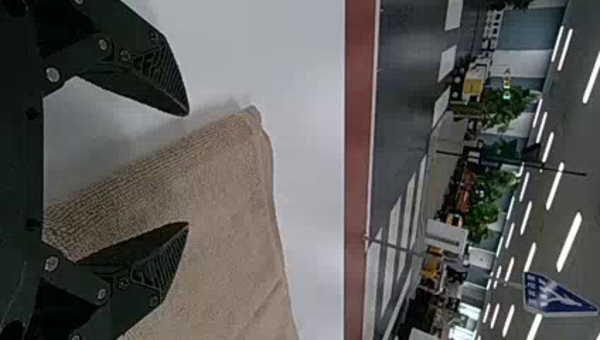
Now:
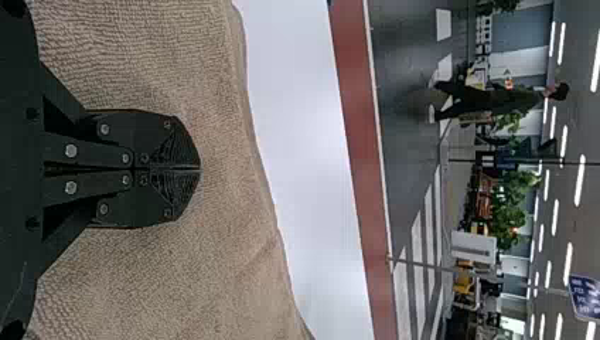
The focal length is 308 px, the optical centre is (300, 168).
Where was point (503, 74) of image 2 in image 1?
[503, 73]
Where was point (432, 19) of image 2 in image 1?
[443, 6]
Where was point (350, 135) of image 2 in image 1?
[345, 115]
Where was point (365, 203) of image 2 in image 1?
[351, 182]
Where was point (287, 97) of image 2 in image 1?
[303, 86]
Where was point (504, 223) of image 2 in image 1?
[478, 217]
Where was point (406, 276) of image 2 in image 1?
[379, 256]
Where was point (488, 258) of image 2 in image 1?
[458, 248]
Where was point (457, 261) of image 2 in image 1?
[429, 248]
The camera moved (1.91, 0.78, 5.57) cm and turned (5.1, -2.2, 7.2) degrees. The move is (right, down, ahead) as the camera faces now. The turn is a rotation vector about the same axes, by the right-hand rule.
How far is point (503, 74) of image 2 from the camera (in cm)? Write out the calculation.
In image 1: (503, 73)
Lens distortion: small
Corrected for the turn = (503, 73) rotated by (-5.1, 2.2, -7.2) degrees = (503, 75)
Shift in y = 75 - 74 = 1 px, too small to triangulate
Depth by eye: about 1196.4 cm
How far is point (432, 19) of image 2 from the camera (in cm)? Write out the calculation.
In image 1: (443, 6)
Lens distortion: small
Corrected for the turn = (443, 6) rotated by (-5.1, 2.2, -7.2) degrees = (432, 20)
Shift in y = 20 - 19 = 1 px, too small to triangulate
Depth by eye: about 509.9 cm
